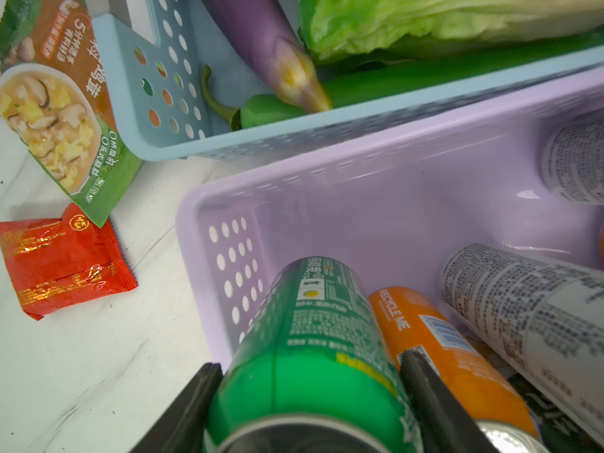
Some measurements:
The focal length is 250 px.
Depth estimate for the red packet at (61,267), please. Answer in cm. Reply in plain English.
From the lens, the red packet at (61,267) is about 19.4 cm away.
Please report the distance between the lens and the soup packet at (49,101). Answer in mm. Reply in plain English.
Looking through the camera, the soup packet at (49,101) is about 184 mm away.
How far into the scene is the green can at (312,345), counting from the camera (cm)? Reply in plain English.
From the viewpoint of this photo, the green can at (312,345) is 6.8 cm away.
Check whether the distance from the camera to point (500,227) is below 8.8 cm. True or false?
false
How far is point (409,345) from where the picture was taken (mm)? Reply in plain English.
Point (409,345) sits 124 mm from the camera.
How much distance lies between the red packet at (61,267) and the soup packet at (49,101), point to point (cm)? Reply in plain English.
Going straight from the red packet at (61,267) to the soup packet at (49,101) covers 12.0 cm.
